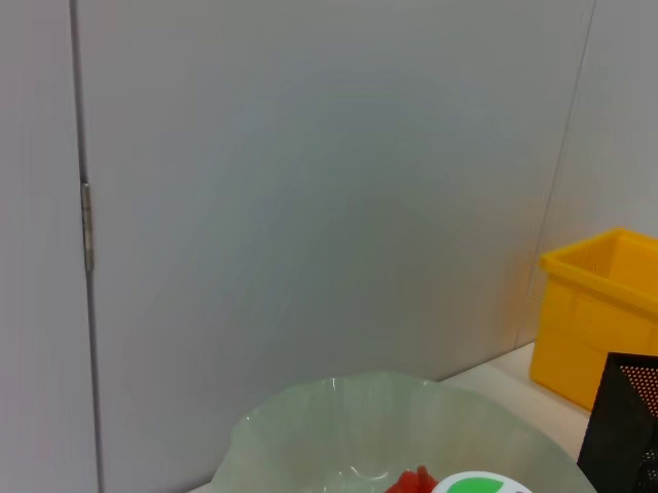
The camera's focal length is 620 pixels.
Need the closer of the spot at column 105, row 104 and the spot at column 358, row 103 to the camera.
=> The spot at column 105, row 104.
What's the as-the-crow-flies distance from the spot at column 358, row 103 to the spot at column 458, row 225? No need to be exact.
=> ~6 in.
Is the gap between the camera and the spot at column 620, row 465 smaller than 6 in?
=> Nope.
Is the spot at column 34, row 382 or the spot at column 458, row 225 the nearer one?
=> The spot at column 34, row 382.
Work out how far the spot at column 34, row 382 is from the spot at column 311, row 310. No need to be exact.
=> ~7 in.
Estimate the distance between the camera and the spot at column 523, row 44. No need to be exact.
=> ~18 in.
Depth estimate for the spot at column 311, row 310, please. No need to be exact.
=> ~16 in.
